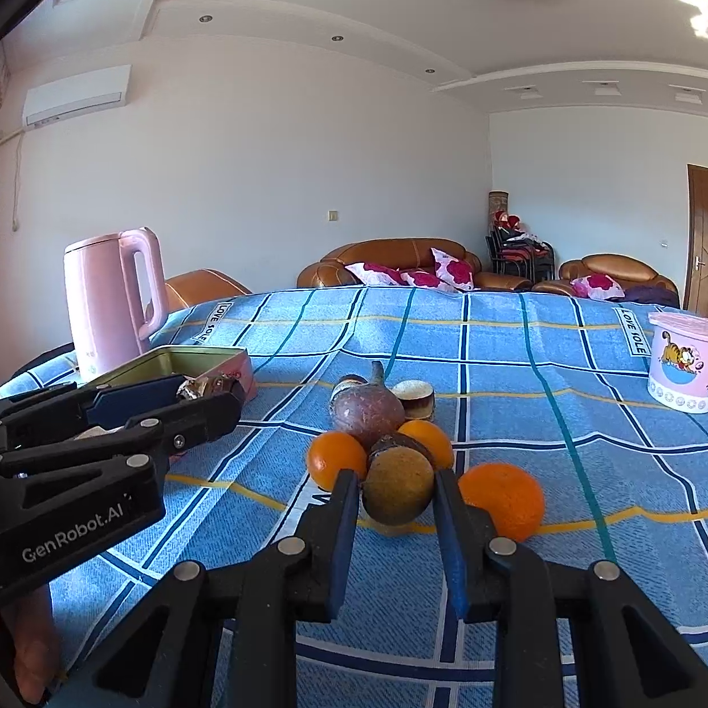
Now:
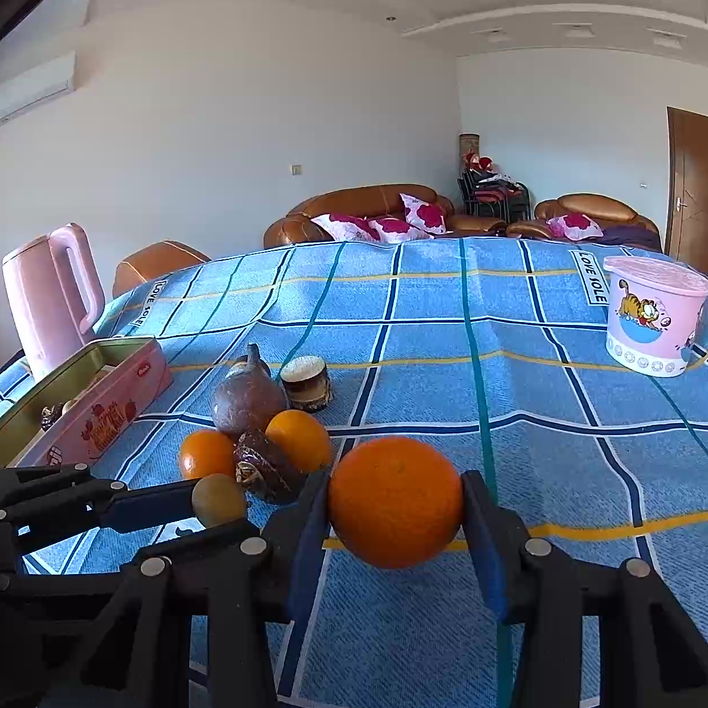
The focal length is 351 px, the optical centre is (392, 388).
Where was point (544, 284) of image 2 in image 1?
[593, 337]
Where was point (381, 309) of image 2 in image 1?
[455, 350]
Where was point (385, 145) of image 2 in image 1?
[418, 199]
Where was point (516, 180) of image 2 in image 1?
[542, 240]
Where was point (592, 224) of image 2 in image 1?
[614, 284]
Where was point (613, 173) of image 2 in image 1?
[635, 233]
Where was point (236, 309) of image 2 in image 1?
[311, 338]
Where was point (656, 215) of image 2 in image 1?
[675, 275]
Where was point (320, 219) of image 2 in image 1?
[354, 267]
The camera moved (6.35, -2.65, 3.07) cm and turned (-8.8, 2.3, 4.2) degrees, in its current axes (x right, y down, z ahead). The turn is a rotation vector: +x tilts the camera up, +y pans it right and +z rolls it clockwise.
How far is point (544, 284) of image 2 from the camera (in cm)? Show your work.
Same point in image 1: (593, 337)
Lens distortion: too large to triangulate
Depth by eye ≈ 35.0 cm
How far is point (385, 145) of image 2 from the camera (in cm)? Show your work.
Same point in image 1: (418, 199)
Lens distortion: too large to triangulate
Depth by eye ≈ 284.8 cm
